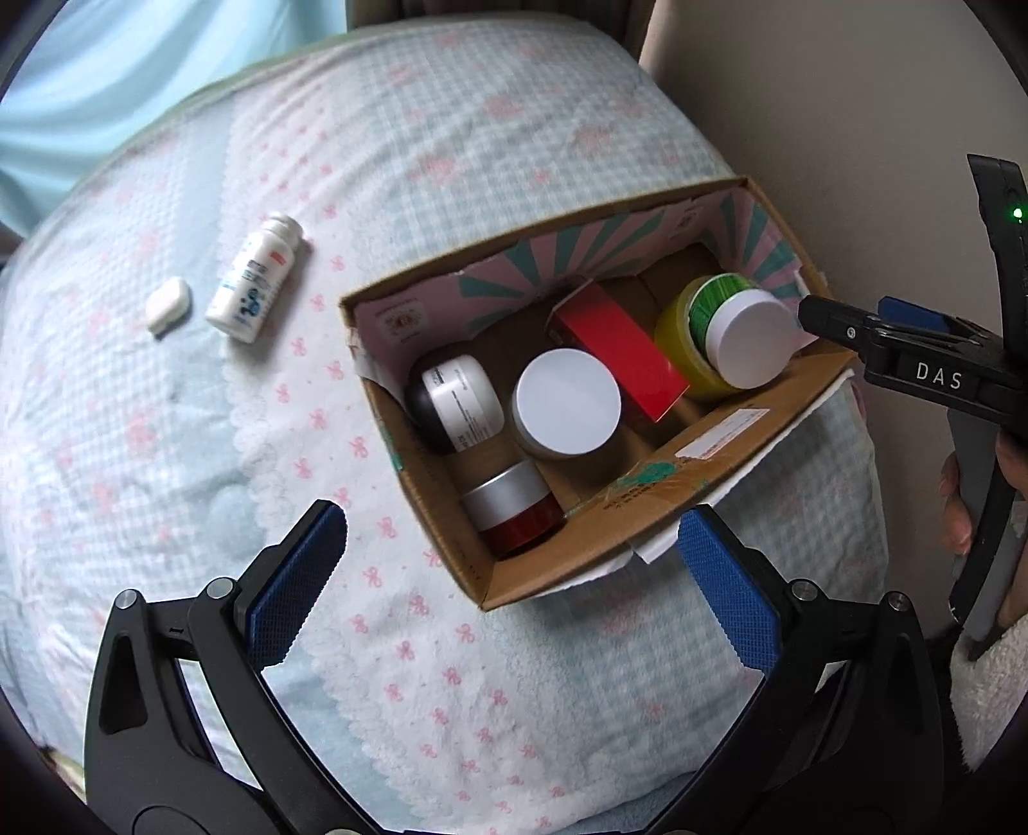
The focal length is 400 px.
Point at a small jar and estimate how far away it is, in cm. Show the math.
Pixel: (515, 509)
Endpoints: (478, 530), (549, 489)
Size in the image = √((549 − 478)² + (530 − 489)²) = 82 px
Physical size ≈ 4.9 cm
Distance from the camera = focal length × physical size ÷ size in the image = 400 × 4.9 ÷ 82 = 23.9 cm
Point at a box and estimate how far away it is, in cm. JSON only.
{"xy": [444, 308], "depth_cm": 23.6}
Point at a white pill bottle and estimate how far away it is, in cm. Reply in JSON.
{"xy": [244, 297], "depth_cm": 24.4}
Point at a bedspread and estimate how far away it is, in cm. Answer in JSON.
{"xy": [473, 166], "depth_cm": 33.0}
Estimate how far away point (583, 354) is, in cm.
25.4
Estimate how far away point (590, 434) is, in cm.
24.2
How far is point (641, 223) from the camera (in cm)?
24.2
